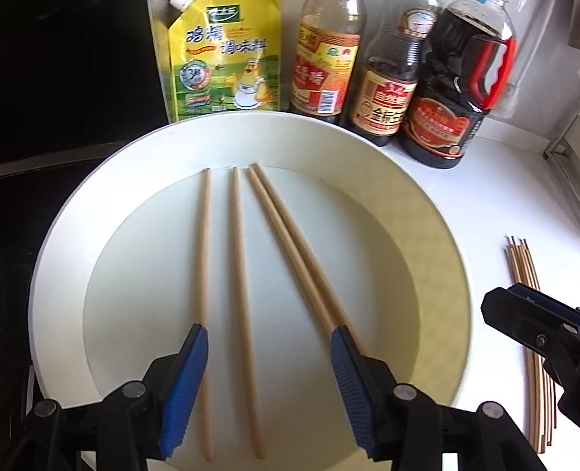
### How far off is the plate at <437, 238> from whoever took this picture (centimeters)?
About 21.4 cm

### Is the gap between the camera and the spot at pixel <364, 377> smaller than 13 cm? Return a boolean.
True

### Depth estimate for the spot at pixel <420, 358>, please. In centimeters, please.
About 20.2 cm

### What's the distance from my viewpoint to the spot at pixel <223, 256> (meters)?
About 0.233 m

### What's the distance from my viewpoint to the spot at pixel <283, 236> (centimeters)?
About 24.3 cm

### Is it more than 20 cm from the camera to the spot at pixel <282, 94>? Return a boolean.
True

